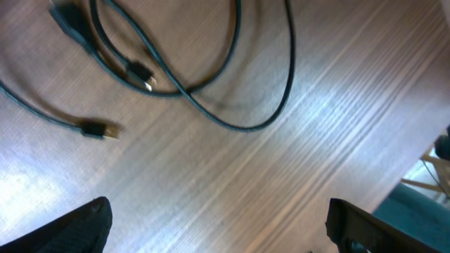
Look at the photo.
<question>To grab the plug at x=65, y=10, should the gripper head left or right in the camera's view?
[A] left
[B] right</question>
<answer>A</answer>
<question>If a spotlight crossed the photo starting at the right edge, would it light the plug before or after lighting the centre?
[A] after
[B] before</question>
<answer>A</answer>
